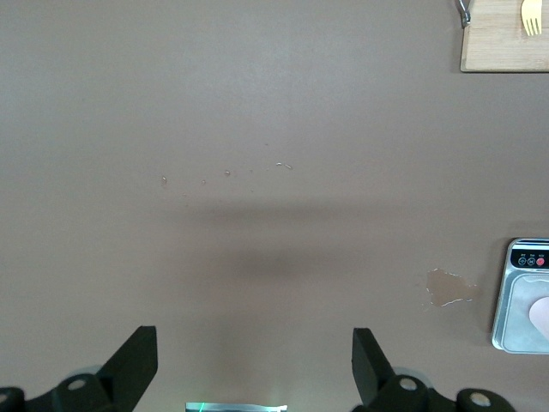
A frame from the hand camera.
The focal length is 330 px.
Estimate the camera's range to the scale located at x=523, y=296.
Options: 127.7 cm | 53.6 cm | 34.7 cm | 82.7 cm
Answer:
53.6 cm
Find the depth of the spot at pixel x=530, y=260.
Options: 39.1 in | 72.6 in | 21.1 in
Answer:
21.1 in
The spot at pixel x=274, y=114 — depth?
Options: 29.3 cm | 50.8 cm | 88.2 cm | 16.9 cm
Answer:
50.8 cm
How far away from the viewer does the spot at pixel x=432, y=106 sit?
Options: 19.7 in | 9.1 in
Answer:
19.7 in
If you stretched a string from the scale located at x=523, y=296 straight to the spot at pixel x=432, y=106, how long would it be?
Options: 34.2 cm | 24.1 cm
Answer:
34.2 cm
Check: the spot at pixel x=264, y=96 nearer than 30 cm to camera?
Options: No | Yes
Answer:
No
